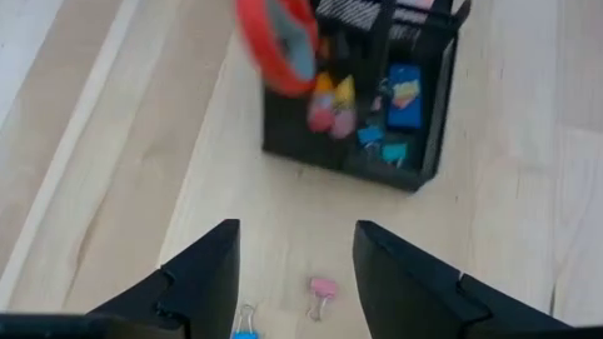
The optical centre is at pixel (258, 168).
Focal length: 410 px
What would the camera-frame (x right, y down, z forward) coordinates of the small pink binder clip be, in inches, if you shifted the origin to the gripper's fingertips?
(1.2, 2.1, 5.5)
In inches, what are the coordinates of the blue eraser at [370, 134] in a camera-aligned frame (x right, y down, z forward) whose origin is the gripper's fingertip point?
(2.6, -1.6, 6.4)
